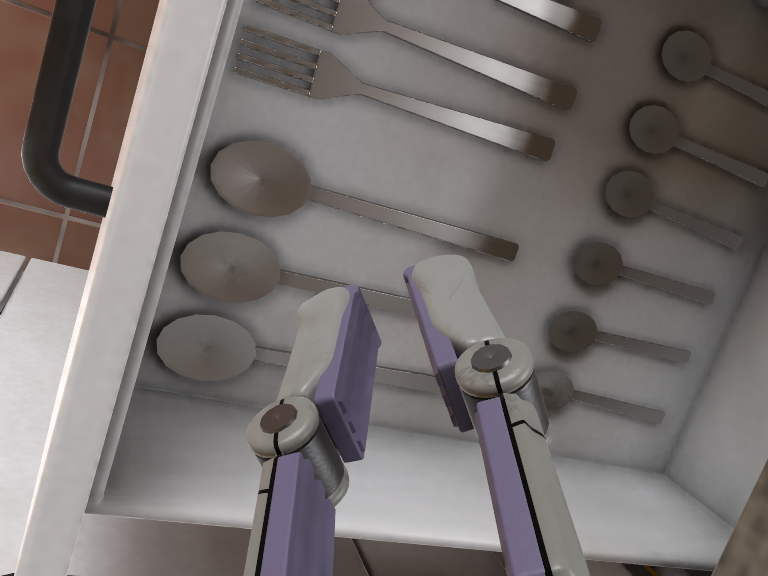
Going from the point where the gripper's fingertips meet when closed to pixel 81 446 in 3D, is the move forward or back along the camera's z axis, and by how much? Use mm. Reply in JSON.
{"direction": "forward", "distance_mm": 92}

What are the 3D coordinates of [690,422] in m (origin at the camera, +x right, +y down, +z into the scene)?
(0.230, 0.101, 0.512)

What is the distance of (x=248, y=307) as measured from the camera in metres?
0.375

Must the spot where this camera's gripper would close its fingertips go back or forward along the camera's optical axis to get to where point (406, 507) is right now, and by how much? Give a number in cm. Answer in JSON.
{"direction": "forward", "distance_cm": 21.0}

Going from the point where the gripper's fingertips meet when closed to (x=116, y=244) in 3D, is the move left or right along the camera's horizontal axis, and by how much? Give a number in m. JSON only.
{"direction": "left", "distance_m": 0.083}

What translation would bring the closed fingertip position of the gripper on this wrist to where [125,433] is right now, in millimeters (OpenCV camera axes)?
(-122, 56, 188)

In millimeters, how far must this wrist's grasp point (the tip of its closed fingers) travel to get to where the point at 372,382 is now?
8

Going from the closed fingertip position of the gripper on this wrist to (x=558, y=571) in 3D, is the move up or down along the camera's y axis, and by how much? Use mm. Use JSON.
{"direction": "down", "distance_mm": 18}

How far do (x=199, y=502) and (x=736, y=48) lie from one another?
411mm

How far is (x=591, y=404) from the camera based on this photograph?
0.475 m

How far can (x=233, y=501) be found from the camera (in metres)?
0.293

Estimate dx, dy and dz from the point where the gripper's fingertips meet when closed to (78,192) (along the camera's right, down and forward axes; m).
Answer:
(-0.120, -0.048, 0.134)

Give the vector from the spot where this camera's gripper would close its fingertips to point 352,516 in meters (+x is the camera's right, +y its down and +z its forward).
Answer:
(-0.016, 0.094, 0.185)

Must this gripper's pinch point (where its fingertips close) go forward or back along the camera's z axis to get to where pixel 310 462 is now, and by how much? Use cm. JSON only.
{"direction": "back", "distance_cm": 2.7}

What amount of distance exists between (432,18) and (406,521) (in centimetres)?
25.7

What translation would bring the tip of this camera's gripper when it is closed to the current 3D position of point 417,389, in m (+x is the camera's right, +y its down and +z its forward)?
(0.019, 0.052, 0.294)

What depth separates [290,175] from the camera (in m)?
0.356

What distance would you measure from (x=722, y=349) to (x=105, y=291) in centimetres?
44.6

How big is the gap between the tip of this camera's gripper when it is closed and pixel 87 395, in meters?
0.132

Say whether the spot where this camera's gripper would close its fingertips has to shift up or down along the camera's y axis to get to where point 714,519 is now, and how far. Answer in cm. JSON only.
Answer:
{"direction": "down", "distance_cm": 14.7}
